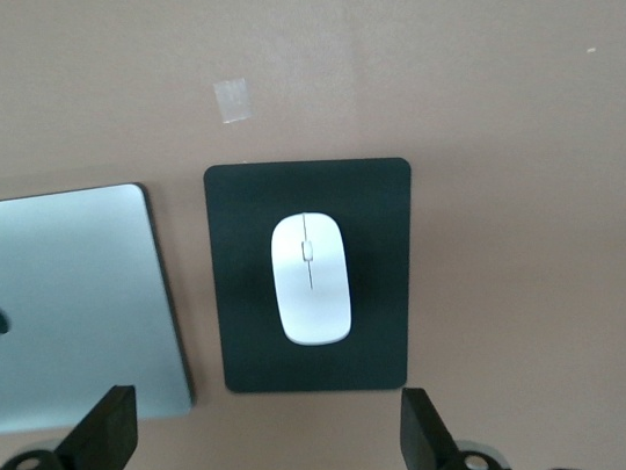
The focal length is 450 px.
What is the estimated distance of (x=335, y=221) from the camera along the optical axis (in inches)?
14.25

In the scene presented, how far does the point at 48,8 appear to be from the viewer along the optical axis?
0.315 meters

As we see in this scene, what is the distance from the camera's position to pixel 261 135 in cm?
34.3

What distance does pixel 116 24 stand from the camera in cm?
31.9

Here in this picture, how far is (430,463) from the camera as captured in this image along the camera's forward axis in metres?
0.116

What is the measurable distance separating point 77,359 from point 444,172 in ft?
1.131

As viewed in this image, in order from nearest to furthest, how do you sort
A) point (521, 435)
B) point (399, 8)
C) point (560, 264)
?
point (399, 8) < point (560, 264) < point (521, 435)

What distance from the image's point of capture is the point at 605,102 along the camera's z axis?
0.340 metres

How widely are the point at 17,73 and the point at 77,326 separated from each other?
205mm

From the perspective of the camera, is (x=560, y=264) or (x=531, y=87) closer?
(x=531, y=87)

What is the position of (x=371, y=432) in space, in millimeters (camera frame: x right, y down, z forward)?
(54, 182, 418)

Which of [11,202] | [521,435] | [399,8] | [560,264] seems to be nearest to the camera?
[399,8]

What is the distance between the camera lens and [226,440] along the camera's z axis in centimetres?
41.9

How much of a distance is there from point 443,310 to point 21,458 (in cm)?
33.4

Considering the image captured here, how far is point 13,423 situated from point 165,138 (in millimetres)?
299

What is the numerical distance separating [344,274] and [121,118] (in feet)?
0.694

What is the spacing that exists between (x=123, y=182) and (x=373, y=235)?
20.4cm

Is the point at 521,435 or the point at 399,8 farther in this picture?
the point at 521,435

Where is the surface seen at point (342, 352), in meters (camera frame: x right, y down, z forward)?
(0.026, 0.102, 0.394)

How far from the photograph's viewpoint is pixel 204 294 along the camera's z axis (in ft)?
1.245

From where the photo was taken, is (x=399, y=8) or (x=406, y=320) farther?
(x=406, y=320)

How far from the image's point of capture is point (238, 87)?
332mm

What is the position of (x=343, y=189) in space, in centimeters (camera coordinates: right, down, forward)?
(2.4, -3.6, 35.5)
